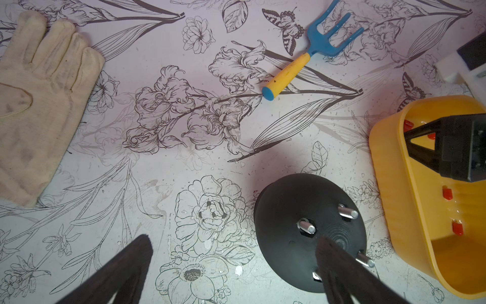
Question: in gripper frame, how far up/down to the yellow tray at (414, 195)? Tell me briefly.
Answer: It's 6.3 centimeters down in the gripper's frame.

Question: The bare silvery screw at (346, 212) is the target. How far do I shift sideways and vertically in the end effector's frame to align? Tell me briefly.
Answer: You'd move 10.1 centimeters to the right and 2.9 centimeters down.

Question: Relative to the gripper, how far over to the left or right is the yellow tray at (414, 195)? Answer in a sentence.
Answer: Centering the tool tip on the yellow tray calls for a sideways translation of 23.5 centimeters to the right.

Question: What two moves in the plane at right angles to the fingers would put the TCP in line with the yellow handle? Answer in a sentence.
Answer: You point straight at the yellow handle after moving 8.5 centimeters to the right and 6.5 centimeters up.

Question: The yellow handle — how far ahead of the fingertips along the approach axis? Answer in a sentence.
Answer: In the gripper's forward direction, the gap from the tips to the yellow handle measures 23.3 centimeters.

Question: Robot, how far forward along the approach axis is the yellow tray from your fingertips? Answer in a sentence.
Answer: Only counting the approach direction, the yellow tray is forward of the fingertip plane by 11.0 centimeters.

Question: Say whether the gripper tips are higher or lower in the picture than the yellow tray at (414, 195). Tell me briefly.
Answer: The gripper tips are lower in the picture.

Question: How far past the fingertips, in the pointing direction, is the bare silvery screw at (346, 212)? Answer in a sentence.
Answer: The forward offset of the bare silvery screw at (346, 212) from the gripper's fingertips along the approach axis is 5.0 centimeters.

